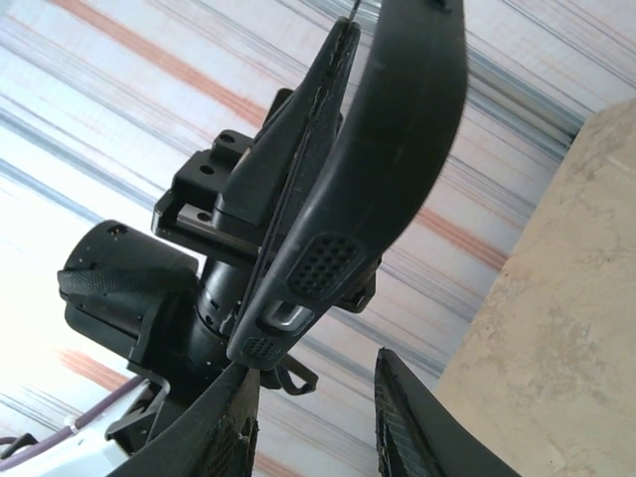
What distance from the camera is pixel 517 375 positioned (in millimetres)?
474

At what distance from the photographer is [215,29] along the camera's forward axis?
2.216 feet

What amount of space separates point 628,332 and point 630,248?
10.2 centimetres

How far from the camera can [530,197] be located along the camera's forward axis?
0.702m

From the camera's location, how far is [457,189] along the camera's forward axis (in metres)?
0.698

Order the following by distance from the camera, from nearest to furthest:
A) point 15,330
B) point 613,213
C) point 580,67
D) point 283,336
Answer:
point 283,336, point 613,213, point 580,67, point 15,330

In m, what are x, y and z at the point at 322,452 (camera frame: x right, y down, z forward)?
(0.012, 0.385, 0.693)

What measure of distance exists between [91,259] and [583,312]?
480 mm

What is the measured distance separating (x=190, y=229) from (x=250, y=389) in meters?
0.097

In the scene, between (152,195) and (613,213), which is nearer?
(613,213)

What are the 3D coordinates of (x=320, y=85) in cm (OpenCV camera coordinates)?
(0.2, -5.3, 13.7)

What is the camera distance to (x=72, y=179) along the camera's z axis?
2.183ft

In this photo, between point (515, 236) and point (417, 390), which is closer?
point (417, 390)

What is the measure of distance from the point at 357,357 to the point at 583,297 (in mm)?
371

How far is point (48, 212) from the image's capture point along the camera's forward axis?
0.663m

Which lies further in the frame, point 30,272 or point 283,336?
point 30,272

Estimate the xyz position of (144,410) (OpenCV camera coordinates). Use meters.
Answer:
(-0.117, 0.119, 0.265)

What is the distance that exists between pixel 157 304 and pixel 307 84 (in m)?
0.152

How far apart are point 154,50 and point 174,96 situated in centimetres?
8.7

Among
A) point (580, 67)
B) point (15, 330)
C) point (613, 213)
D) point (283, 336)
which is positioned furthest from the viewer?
point (15, 330)

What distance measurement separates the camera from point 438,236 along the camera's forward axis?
698 mm

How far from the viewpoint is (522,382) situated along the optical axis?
0.461m

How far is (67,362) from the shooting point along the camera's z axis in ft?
2.191
